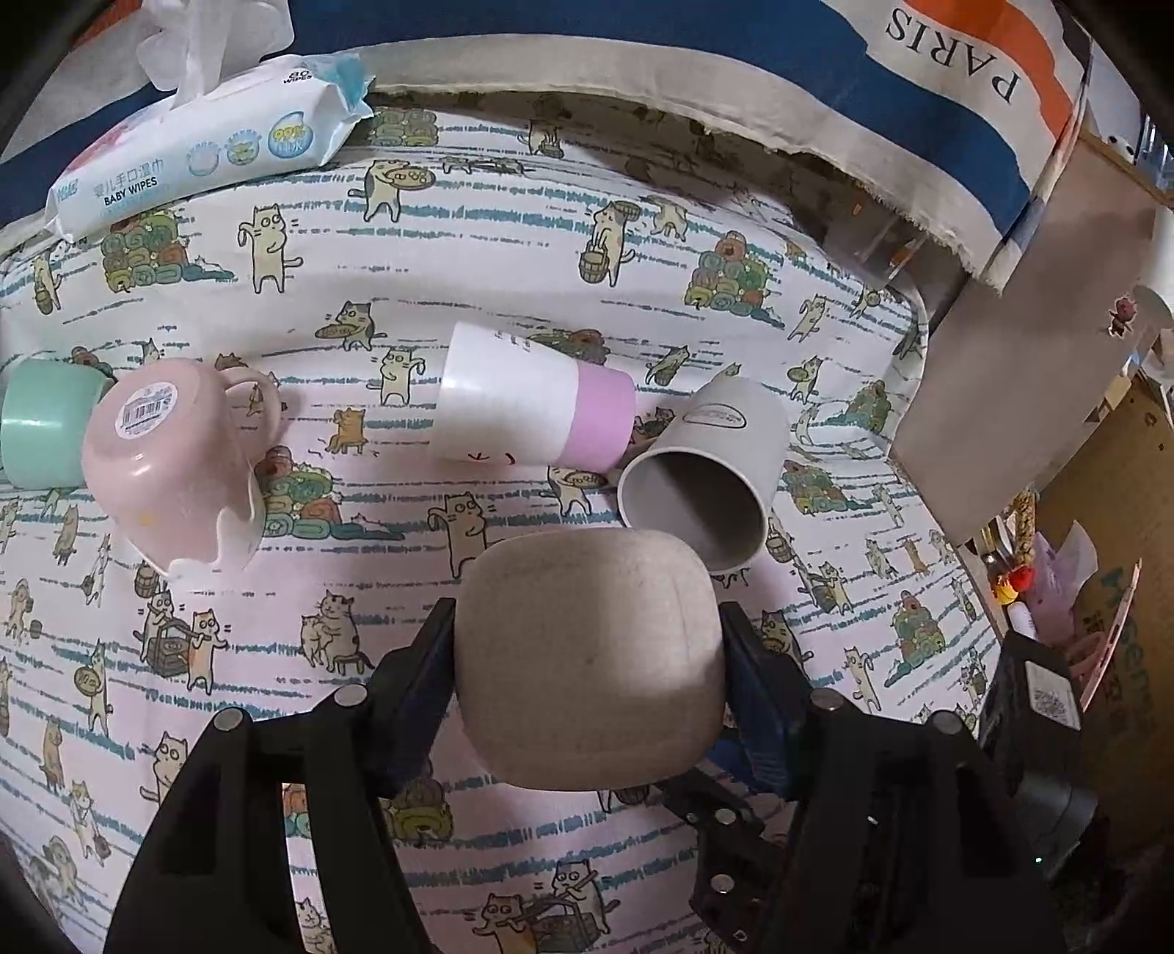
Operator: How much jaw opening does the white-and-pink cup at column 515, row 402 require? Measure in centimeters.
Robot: 6.6
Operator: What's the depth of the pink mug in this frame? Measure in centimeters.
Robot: 14.9
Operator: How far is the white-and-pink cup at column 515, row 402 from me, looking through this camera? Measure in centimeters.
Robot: 22.4
